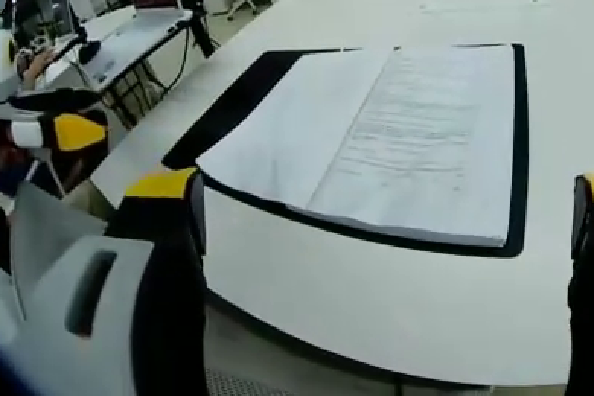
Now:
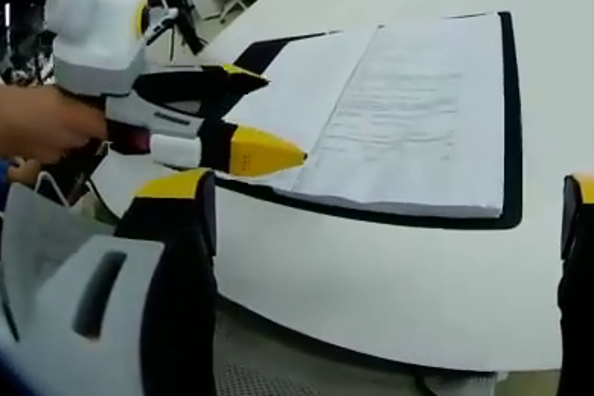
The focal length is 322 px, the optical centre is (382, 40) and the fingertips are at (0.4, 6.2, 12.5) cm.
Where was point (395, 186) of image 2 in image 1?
[406, 212]
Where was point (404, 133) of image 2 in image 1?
[417, 161]
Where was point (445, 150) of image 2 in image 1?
[455, 180]
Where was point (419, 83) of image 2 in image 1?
[433, 111]
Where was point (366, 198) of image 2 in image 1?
[377, 221]
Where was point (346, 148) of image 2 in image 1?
[360, 172]
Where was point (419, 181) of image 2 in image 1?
[429, 209]
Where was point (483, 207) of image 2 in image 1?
[488, 237]
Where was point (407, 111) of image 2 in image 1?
[420, 139]
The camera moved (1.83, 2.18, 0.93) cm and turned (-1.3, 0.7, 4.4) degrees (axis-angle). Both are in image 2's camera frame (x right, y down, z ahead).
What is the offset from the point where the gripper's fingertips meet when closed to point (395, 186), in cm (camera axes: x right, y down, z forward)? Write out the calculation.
Same point in image 1: (406, 212)
Lens distortion: too large to triangulate
Depth ≈ 24.4 cm
Right of the camera ≈ 1.0 cm
Down from the camera ≈ 11.9 cm
Offset = (right, down, depth) - fingertips = (1.0, 11.9, 24.4) - (0.4, 6.2, 12.5) = (0.6, 5.7, 11.9) cm
Between the fingers? no
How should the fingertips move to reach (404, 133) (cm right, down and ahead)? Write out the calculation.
Same point in image 1: (417, 161)
Lens distortion: too large to triangulate
Depth ≈ 29.5 cm
Right of the camera ≈ 2.0 cm
Down from the camera ≈ 8.7 cm
Offset = (right, down, depth) - fingertips = (2.0, 8.7, 29.5) - (0.4, 6.2, 12.5) = (1.6, 2.5, 17.0) cm
Between the fingers? no
